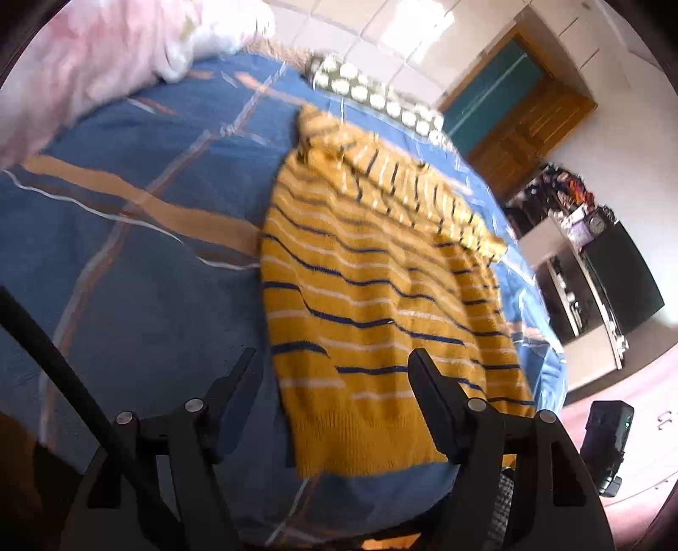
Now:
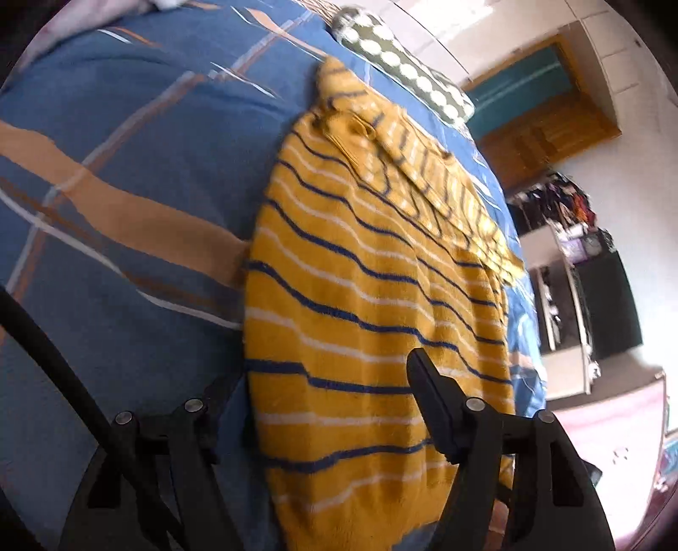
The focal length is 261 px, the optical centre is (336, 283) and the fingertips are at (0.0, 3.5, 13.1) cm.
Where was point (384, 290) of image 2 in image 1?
[363, 259]
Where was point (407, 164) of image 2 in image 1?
[373, 175]
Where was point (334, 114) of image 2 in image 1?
[312, 149]
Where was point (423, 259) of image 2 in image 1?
[397, 242]
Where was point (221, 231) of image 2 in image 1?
[245, 223]
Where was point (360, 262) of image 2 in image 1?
[342, 242]
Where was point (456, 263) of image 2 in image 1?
[433, 246]
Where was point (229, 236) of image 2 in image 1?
[250, 227]
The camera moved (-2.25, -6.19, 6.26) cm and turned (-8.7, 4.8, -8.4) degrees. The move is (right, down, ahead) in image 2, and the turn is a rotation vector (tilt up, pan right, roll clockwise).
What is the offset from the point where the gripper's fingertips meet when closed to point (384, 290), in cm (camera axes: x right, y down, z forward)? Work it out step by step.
Match in image 1: (363, 259)
Lens distortion: small
Corrected for the turn = (363, 259) rotated by (8.7, -4.8, 8.4) degrees = (348, 221)
Shift in y = 221 - 290 = -69 px
Pixels from centre = 221 - 283 = -62 px
Depth = (focal length · move down - pixels from centre · move ahead) / shift = (261 · (-6.19) - (-62) · 6.26) / (-69) = (-1615.59 - (-388.12)) / (-69) = -1227.47 / (-69) = 17.8 cm
Right of the camera = (x - centre x) · depth / focal length = (384 - 336) · 17.8 / 261 = 3.3 cm
Down from the camera = (y - centre y) · depth / focal length = (290 - 283) · 17.8 / 261 = 0.5 cm
From the fingertips = (right, down, depth) - fingertips = (3.3, 0.5, 17.8) - (0.0, 3.5, 13.1) = (3.3, -3.0, 4.7) cm
Is that point where the fingertips would close? no
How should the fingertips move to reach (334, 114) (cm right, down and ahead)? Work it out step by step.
Match in image 1: (312, 149)
Lens distortion: too large to triangulate
Depth by eye ≈ 20.1 cm
Right of the camera ≈ -0.1 cm
Down from the camera ≈ -15.4 cm
From the fingertips = (right, down, depth) - fingertips = (-0.1, -15.4, 20.1) - (0.0, 3.5, 13.1) = (-0.1, -18.9, 7.0) cm
Is that point where the fingertips would close? no
